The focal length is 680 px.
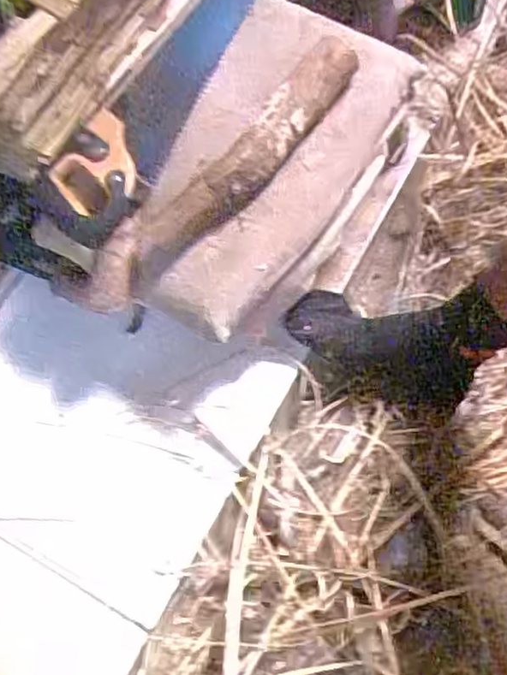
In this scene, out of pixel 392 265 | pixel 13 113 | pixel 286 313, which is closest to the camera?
pixel 13 113

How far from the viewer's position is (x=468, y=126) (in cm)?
85.7

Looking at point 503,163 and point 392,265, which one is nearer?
point 503,163

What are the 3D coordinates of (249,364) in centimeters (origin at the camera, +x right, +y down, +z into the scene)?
(-0.4, 3.2, 81.6)

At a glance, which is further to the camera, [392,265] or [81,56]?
[392,265]

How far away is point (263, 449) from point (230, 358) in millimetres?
124

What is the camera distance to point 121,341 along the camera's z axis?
2.786 feet

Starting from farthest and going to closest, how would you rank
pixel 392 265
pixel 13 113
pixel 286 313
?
1. pixel 392 265
2. pixel 286 313
3. pixel 13 113

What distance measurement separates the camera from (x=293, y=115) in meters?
0.710

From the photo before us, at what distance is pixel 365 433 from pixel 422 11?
574 mm

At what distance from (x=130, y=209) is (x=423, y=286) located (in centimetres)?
37.8

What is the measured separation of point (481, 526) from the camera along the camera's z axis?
0.746 meters

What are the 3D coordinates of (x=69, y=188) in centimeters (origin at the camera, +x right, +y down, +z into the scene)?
(-19.5, -15.8, 74.1)

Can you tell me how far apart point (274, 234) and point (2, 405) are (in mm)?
388

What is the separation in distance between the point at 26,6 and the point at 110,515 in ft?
1.742

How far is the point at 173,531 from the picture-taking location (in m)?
0.749

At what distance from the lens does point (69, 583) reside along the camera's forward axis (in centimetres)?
74.5

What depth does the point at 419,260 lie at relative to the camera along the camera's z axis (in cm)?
87.4

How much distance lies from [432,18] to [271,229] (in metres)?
0.439

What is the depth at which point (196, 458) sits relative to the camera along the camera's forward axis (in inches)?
30.53

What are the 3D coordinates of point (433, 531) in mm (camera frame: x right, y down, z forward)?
(202, 218, 747)

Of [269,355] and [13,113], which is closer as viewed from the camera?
[13,113]

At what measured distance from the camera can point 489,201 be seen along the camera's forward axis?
83.1 cm
